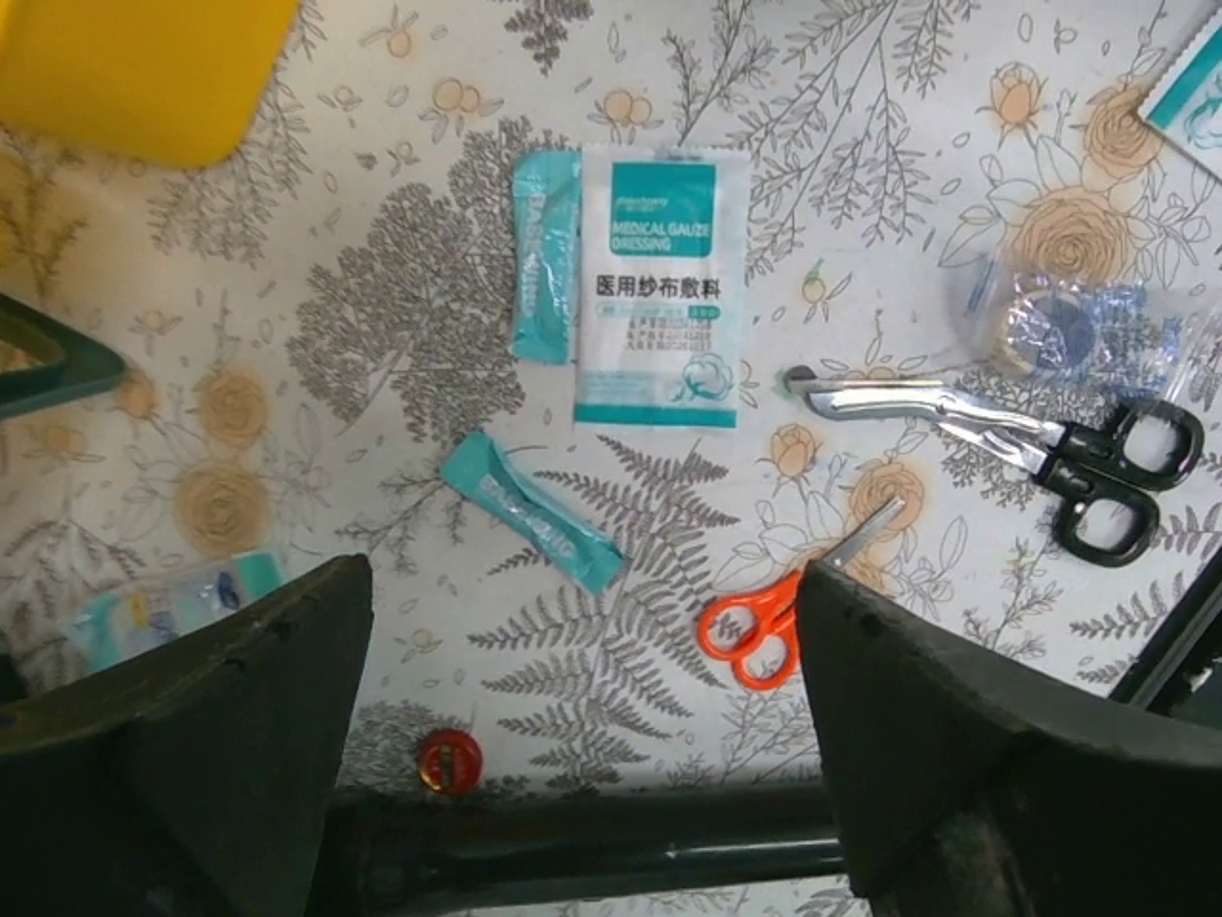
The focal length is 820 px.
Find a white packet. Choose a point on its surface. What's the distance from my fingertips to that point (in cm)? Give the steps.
Where the fingertips would meet: pixel (576, 571), depth: about 14.9 cm
White packet: pixel (665, 195), depth: about 28.5 cm
Ahead = object depth - fingertip depth = 28.5 - 14.9 = 13.6 cm
Right of the fingertips: about 2.9 cm
Down from the fingertips: about -11.3 cm
Straight-line distance = sqrt(ahead^2 + right^2 + down^2) = sqrt(13.6^2 + 2.9^2 + (-11.3)^2) = 17.9 cm
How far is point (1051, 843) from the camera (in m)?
0.065
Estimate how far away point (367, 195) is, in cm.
29.6
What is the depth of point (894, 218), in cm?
28.5
